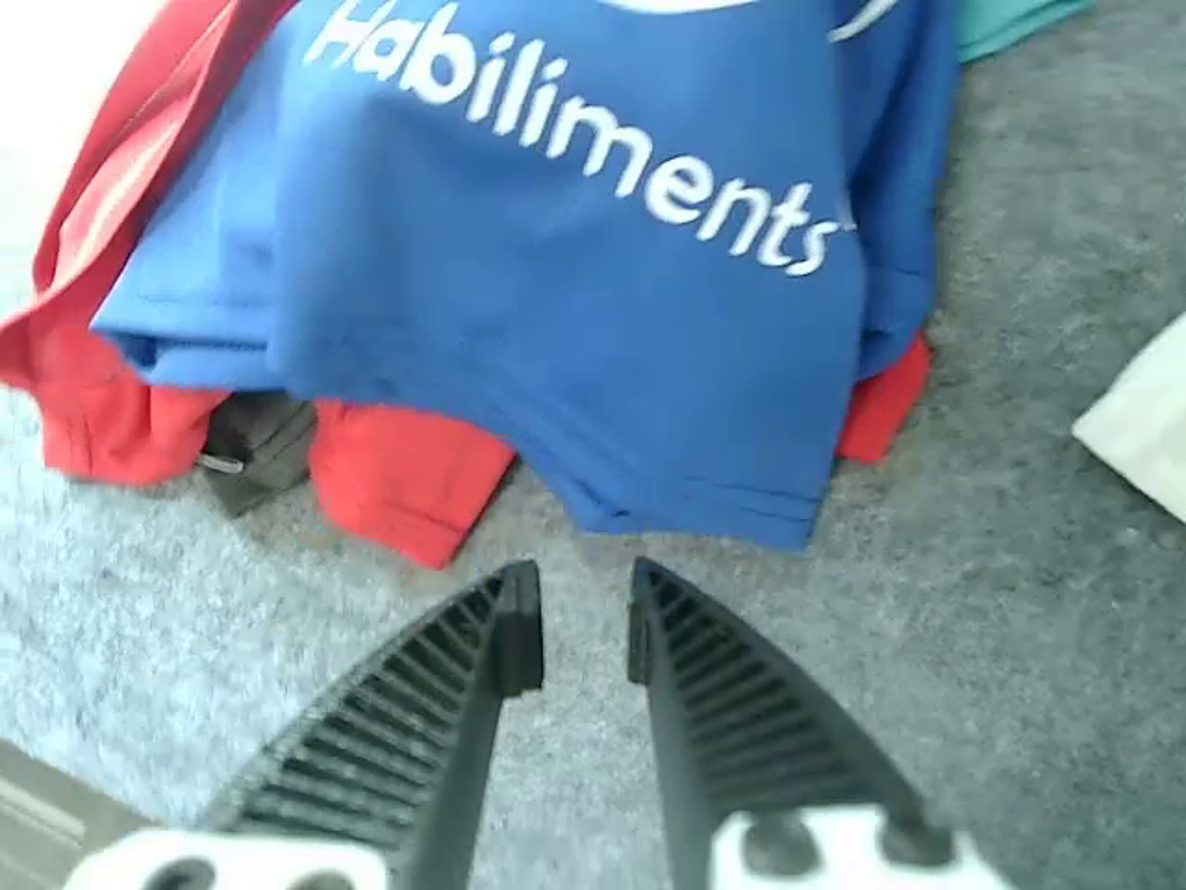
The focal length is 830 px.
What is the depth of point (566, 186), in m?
0.183
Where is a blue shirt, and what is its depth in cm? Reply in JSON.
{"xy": [556, 277], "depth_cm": 19.6}
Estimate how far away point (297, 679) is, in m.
0.298
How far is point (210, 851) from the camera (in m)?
0.073
